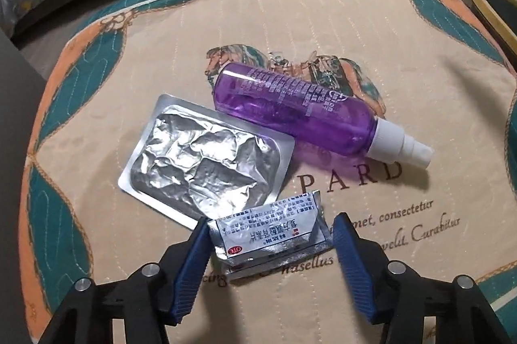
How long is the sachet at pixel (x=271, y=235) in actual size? about 5.6 centimetres
